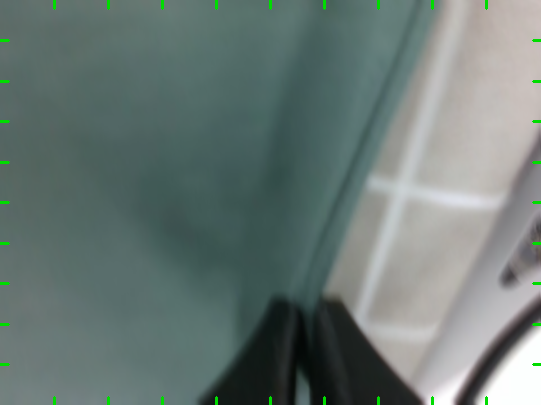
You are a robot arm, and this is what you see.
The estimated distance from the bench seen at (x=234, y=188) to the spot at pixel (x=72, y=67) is 4.2 cm.
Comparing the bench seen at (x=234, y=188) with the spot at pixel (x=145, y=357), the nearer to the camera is the bench seen at (x=234, y=188).
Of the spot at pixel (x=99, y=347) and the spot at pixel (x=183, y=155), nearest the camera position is the spot at pixel (x=183, y=155).
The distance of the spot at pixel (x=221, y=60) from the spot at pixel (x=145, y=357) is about 9.2 cm.
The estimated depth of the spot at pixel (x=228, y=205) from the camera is 12.3 cm.
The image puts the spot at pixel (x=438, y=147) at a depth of 11.0 cm.
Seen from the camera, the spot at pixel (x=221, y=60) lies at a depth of 10.3 cm.
